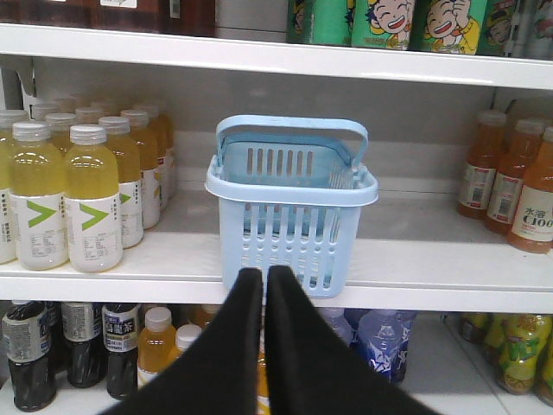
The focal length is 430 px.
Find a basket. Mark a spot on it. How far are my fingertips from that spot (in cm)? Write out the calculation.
Where the fingertips would meet: pixel (266, 297), depth ≈ 12.0 cm
Basket: pixel (293, 203), depth ≈ 45.4 cm
Forward = object depth - fingertip depth = 45.4 - 12.0 = 33.4 cm
Right of the fingertips ≈ 2.9 cm
Down from the fingertips ≈ -1.7 cm
Total distance = sqrt(forward^2 + right^2 + down^2) = sqrt(33.4^2 + 2.9^2 + (-1.7)^2) = 33.6 cm
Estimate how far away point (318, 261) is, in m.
0.502
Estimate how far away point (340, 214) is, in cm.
47.2
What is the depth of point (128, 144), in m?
0.579
